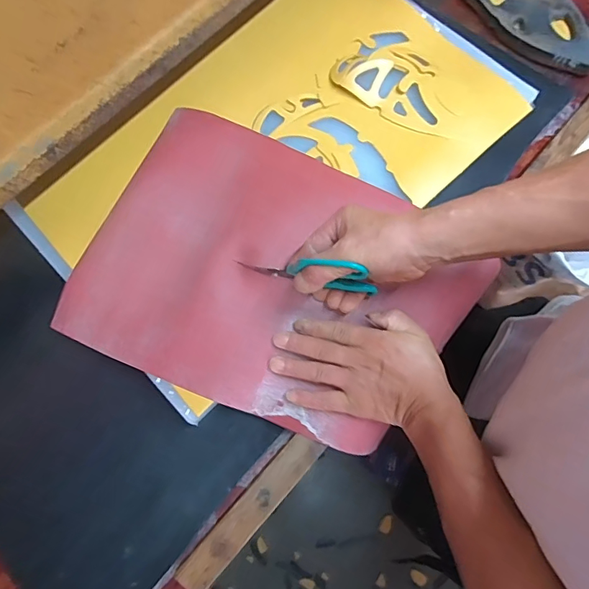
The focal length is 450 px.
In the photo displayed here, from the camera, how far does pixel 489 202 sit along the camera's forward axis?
0.369m

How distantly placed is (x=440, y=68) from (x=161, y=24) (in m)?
0.355

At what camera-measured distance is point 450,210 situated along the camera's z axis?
37.9cm

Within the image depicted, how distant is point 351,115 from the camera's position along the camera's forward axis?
57.8 cm

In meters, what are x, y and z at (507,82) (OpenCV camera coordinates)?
(0.279, -0.277, 0.591)

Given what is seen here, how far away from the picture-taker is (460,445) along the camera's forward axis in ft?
1.334

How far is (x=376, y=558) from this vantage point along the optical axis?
123.2 centimetres

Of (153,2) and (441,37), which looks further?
(441,37)

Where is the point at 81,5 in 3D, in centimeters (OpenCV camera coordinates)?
(-20.5, -27.8, 43.4)

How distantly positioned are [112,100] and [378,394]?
43.2 cm

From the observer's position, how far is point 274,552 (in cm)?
124.6

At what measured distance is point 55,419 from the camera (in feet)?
1.638

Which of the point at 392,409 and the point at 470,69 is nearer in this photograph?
the point at 392,409

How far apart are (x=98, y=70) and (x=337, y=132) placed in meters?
0.284

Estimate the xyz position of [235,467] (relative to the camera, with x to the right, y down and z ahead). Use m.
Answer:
(-0.064, 0.187, 0.489)

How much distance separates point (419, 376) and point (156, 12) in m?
0.487

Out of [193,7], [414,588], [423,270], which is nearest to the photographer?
[423,270]

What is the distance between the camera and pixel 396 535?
4.100 ft

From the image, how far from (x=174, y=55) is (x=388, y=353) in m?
0.425

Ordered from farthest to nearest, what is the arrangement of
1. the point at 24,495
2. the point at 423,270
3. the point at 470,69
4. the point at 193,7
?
the point at 470,69, the point at 193,7, the point at 24,495, the point at 423,270

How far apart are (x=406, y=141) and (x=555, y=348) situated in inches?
12.35

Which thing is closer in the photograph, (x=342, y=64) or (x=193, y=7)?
(x=193, y=7)

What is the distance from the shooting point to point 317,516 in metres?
1.264
